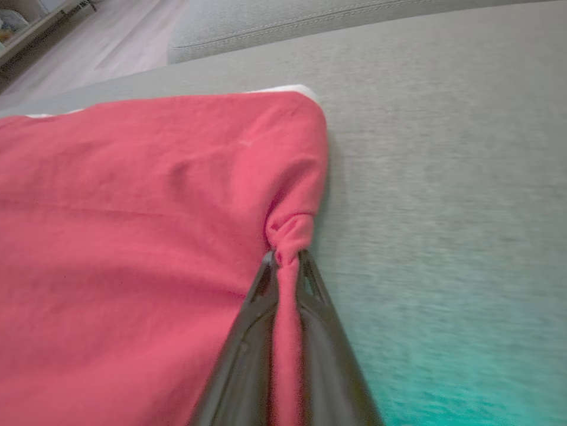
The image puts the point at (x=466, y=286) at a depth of 9.2 cm.
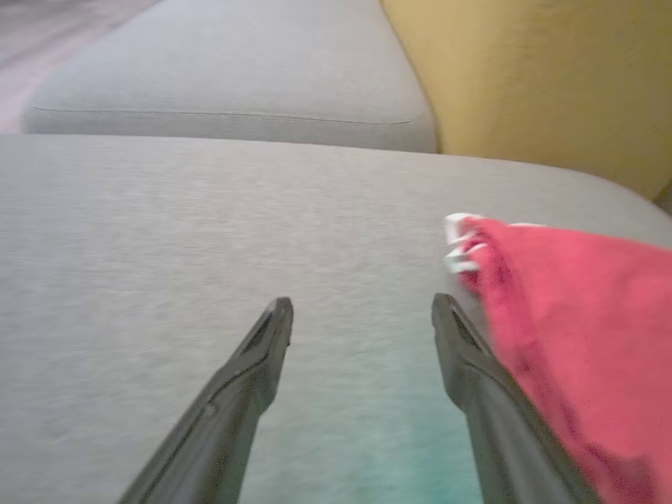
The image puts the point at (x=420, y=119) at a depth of 49.4 cm.
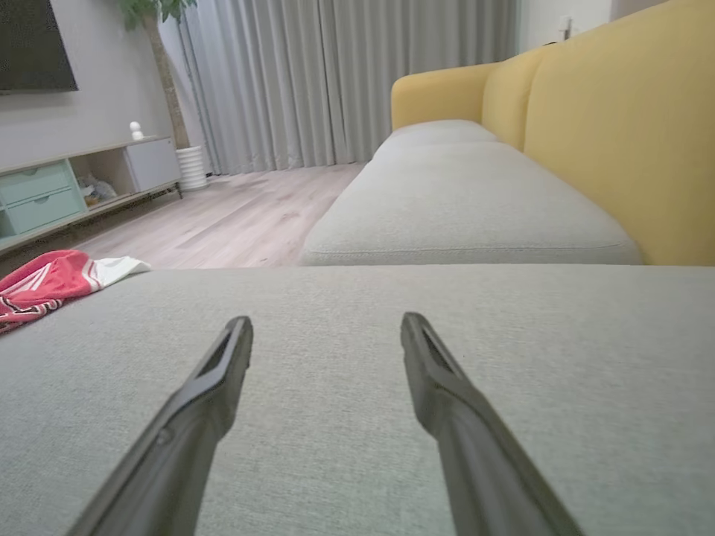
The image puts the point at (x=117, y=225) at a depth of 243.2 cm.
